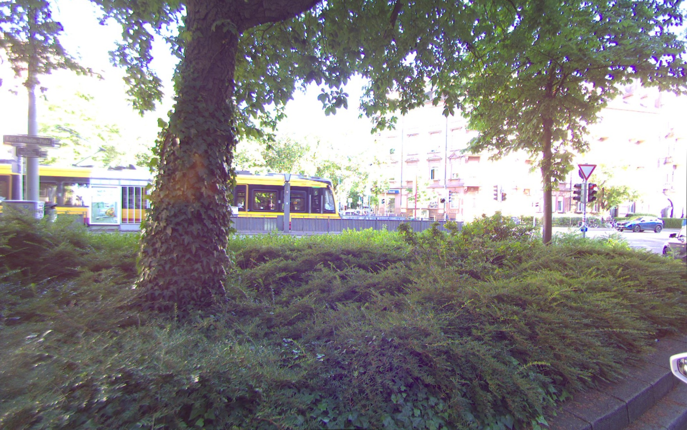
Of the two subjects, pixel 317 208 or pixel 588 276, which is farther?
pixel 317 208

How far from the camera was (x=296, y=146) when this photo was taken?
38318mm

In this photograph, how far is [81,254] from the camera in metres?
4.82

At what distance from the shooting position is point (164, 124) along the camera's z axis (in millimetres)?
3343

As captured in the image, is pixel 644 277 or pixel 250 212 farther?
pixel 250 212

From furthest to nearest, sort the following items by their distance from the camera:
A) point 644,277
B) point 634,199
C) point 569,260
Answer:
point 634,199
point 569,260
point 644,277

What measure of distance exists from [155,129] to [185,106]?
1.74 ft

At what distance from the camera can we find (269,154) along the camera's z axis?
37.8 m

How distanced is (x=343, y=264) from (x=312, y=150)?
109 feet

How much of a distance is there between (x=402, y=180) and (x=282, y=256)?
46.6 meters

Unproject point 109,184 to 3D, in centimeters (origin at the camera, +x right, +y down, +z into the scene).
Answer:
(-1174, -160, 1748)

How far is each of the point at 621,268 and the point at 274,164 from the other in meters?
34.5

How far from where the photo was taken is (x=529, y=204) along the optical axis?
4630cm

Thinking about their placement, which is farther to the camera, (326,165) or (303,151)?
(326,165)

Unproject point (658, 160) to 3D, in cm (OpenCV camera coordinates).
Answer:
(4497, -787, 5077)

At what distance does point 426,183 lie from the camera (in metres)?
44.4

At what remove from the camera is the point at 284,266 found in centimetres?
473

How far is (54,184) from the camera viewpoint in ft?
61.8

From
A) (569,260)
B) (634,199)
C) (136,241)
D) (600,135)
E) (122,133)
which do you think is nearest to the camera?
(136,241)

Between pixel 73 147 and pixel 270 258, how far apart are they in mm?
39976

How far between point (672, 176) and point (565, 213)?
78.0 feet

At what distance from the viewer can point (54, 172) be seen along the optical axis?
18.8 meters

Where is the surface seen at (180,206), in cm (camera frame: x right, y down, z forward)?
(-153, -10, 325)
